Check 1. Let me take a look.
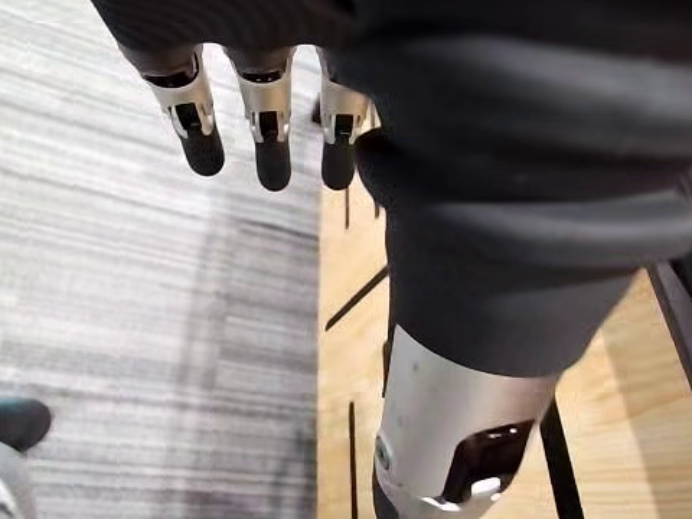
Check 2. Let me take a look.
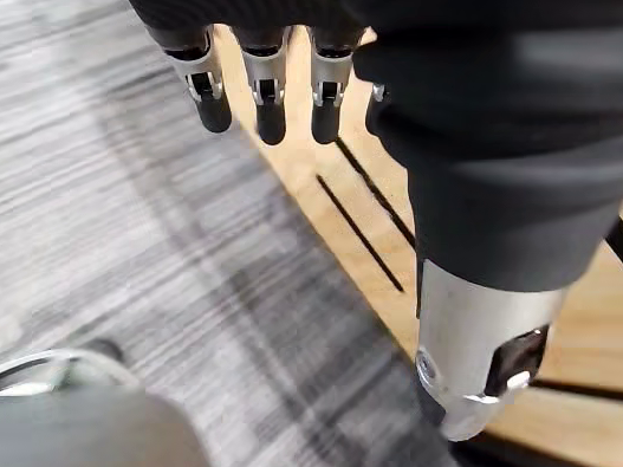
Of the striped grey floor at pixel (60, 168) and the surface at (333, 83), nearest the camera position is the surface at (333, 83).
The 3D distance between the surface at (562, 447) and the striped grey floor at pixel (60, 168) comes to 80.4 centimeters.
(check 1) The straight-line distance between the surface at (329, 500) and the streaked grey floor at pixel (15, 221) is 62.5 centimeters.
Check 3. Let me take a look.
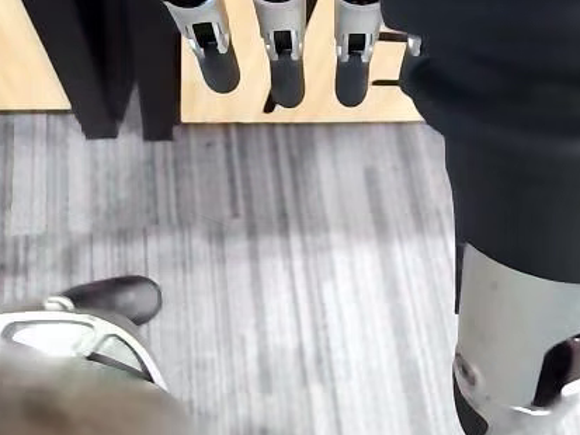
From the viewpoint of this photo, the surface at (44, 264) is 62.4 centimeters away.
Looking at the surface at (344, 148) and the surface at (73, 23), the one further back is the surface at (344, 148).
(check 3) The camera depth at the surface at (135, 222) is 65.1 centimeters.
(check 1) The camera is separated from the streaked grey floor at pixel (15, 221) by 65.2 centimeters.
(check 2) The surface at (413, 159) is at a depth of 7.1 centimeters.
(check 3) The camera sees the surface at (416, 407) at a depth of 63.6 centimeters.
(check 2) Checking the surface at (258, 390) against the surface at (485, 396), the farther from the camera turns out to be the surface at (258, 390).
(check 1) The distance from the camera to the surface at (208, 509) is 57.6 centimeters.
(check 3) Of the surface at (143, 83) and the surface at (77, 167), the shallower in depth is the surface at (143, 83).
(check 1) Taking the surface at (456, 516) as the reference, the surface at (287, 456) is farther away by 55.3 centimeters.
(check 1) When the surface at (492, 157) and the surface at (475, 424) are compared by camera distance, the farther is the surface at (475, 424).
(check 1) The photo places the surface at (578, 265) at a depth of 6.4 centimeters.
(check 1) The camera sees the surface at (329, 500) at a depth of 52.7 centimeters.
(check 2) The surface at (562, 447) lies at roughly 40.0 centimeters from the camera.
